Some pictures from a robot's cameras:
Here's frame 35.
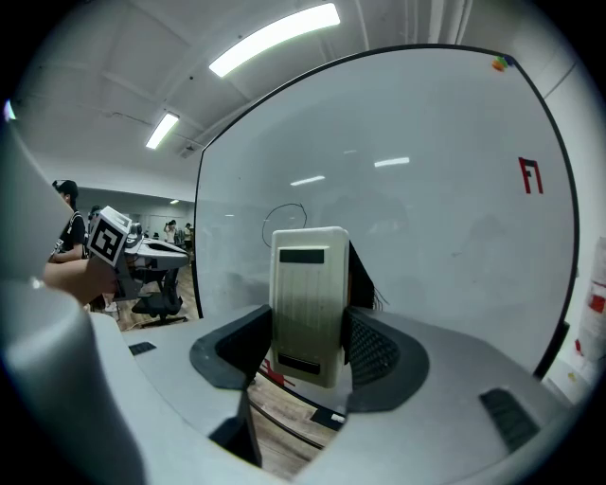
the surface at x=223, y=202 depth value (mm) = 447
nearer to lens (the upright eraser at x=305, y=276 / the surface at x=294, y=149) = upright eraser at x=305, y=276
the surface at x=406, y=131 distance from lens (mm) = 165
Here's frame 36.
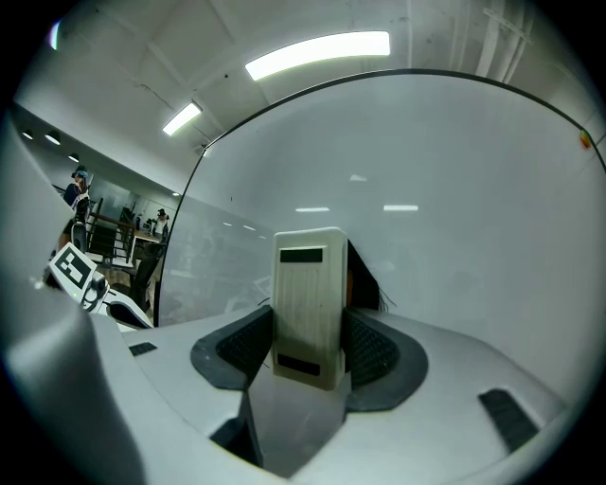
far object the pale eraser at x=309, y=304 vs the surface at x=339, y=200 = surface at x=339, y=200
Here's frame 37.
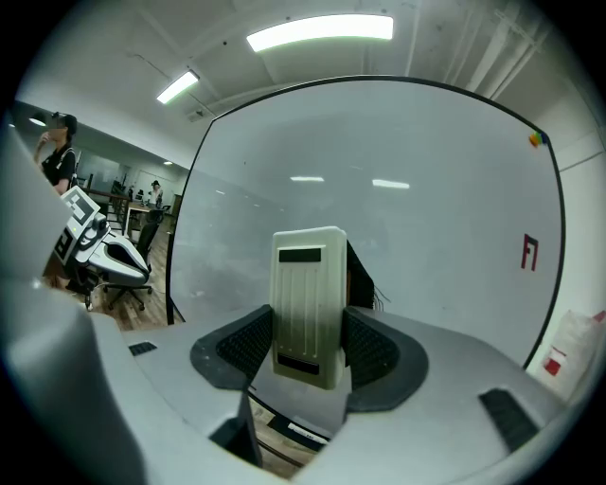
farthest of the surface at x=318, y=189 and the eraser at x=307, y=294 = surface at x=318, y=189
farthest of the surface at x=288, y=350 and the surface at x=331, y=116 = surface at x=331, y=116
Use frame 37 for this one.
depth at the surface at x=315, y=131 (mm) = 258
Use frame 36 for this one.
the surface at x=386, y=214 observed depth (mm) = 111
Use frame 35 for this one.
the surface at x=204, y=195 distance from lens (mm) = 555
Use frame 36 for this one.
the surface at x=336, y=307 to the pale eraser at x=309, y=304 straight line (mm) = 17
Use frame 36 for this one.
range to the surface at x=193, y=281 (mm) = 244
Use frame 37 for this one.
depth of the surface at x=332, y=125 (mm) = 242
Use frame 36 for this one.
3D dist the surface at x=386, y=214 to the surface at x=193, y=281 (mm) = 342
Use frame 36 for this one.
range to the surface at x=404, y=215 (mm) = 103
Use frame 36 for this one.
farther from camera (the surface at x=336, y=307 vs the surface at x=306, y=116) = surface at x=306, y=116
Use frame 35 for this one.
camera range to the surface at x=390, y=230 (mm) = 191
